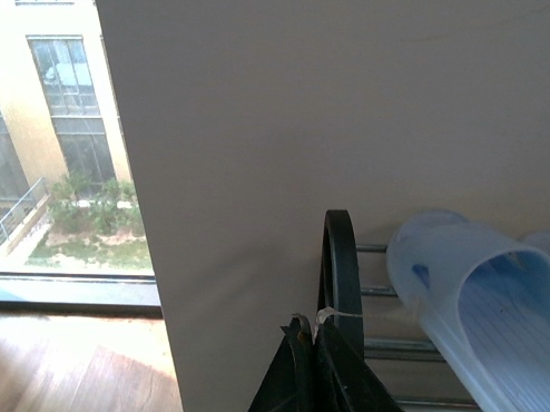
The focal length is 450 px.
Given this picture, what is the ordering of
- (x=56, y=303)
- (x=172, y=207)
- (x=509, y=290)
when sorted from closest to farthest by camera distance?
1. (x=509, y=290)
2. (x=172, y=207)
3. (x=56, y=303)

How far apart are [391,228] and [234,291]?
0.644ft

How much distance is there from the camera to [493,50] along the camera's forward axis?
14.78 inches

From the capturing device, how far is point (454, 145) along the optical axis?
1.380 ft

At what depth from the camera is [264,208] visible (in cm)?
46.6

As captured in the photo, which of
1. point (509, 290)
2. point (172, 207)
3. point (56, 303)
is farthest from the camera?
point (56, 303)

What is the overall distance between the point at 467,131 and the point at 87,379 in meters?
0.888

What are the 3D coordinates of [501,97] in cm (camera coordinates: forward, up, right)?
(39.5, 9.4, 19.8)

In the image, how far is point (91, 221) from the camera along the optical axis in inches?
40.49

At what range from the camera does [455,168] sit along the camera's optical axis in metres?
0.432

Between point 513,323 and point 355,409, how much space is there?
11.92 inches

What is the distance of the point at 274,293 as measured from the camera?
0.522m

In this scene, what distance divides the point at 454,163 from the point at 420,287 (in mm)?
145

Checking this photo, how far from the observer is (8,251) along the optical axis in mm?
1108

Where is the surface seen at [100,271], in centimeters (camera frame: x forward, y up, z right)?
(111.9, -16.7, -44.5)

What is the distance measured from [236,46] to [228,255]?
0.224 m

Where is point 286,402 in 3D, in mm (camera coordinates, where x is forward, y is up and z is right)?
(69, -31, 2)

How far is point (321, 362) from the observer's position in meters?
0.081

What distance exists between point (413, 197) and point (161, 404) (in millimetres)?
682

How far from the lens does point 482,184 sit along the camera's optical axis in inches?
17.26

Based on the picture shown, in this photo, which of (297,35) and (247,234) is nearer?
(297,35)

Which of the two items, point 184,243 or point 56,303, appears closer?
point 184,243

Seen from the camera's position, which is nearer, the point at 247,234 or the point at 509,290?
the point at 509,290
